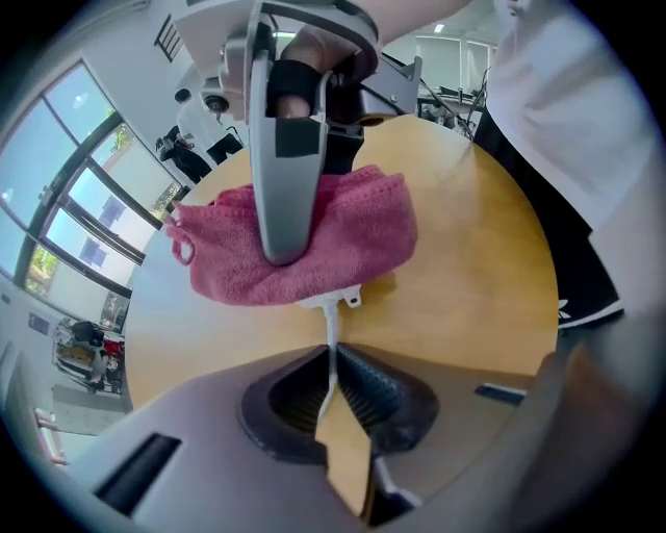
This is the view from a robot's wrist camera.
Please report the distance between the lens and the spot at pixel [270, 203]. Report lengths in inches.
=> Estimated at 2.6 inches.
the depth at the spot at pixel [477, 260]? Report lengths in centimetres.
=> Depth: 10.4 centimetres.
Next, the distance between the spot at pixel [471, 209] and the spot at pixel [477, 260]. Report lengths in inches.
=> That's roughly 2.4 inches.
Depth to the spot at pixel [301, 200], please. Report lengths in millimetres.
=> I'd estimate 68 millimetres.
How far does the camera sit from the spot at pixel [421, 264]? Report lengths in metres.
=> 0.117 metres.
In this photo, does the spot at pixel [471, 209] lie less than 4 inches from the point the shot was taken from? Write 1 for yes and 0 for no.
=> 0
